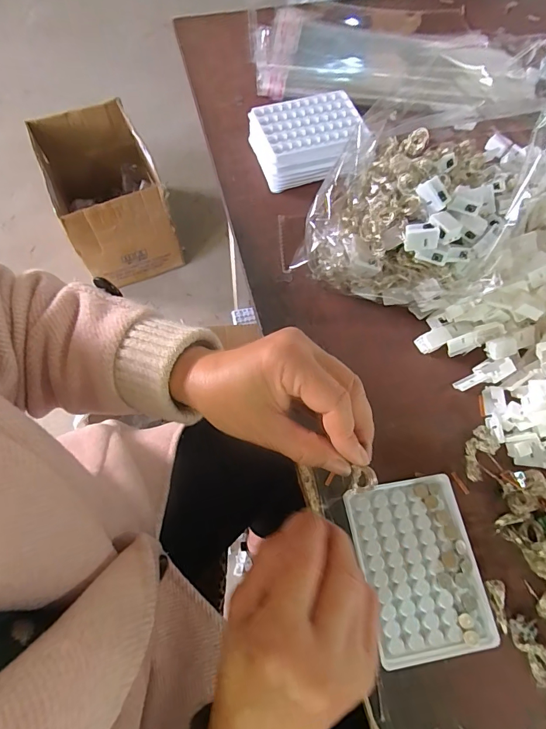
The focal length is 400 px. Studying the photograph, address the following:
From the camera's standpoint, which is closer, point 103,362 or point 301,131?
point 103,362

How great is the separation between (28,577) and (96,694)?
66mm

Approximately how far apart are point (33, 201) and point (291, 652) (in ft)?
5.385

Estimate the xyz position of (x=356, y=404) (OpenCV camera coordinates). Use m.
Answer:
(0.051, 0.025, 0.248)

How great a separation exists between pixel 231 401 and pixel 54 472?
0.119 meters

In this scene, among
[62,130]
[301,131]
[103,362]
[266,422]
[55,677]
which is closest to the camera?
[55,677]

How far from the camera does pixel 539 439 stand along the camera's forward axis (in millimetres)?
359

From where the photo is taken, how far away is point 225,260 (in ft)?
4.180

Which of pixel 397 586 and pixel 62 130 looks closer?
pixel 397 586

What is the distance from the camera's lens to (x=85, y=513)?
263 millimetres

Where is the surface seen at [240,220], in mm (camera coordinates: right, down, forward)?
(-38, -167, 467)

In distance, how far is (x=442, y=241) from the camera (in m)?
0.343

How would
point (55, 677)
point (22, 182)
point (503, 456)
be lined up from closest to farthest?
point (55, 677) → point (503, 456) → point (22, 182)

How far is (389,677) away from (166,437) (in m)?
0.328

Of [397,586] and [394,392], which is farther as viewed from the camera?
[394,392]

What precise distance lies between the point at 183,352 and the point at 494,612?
0.316m

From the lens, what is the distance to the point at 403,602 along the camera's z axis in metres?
0.318

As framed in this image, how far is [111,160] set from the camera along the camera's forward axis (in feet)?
4.002

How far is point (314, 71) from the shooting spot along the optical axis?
520 millimetres

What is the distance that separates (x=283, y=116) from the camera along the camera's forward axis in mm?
482

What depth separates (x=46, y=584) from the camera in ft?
0.722

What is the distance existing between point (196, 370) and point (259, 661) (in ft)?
0.534

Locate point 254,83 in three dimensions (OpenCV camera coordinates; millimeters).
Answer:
(-25, -377, 538)
